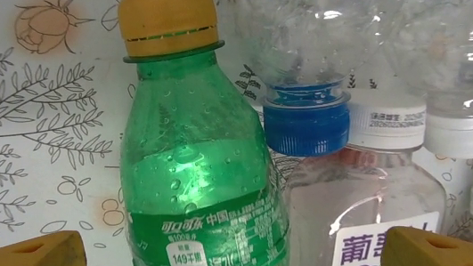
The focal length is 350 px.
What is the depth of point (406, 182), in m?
0.145
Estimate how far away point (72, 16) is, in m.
0.130
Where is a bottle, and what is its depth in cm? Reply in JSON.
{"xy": [207, 213], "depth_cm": 9.9}
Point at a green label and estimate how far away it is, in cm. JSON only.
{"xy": [205, 251], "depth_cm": 10.1}
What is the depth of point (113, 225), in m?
0.156
